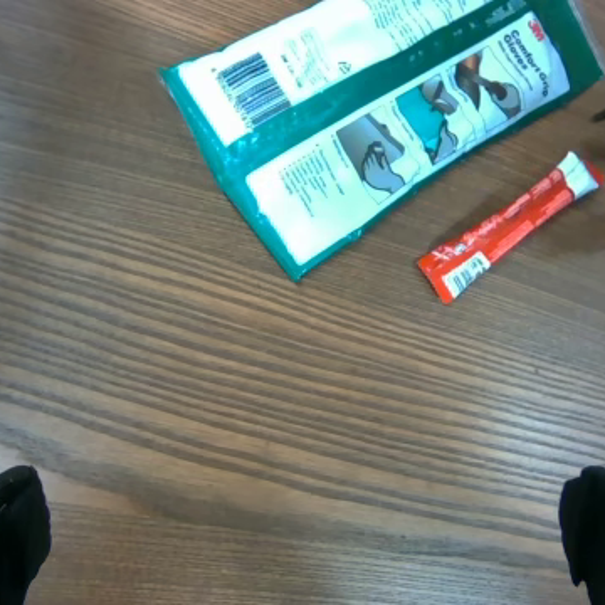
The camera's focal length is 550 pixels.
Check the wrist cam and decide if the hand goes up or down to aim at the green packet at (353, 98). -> up
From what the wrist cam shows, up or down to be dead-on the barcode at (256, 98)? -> up
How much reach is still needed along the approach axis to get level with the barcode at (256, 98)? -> 26.1 cm
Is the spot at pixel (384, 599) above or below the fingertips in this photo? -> below
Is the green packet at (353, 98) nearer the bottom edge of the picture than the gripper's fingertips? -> no
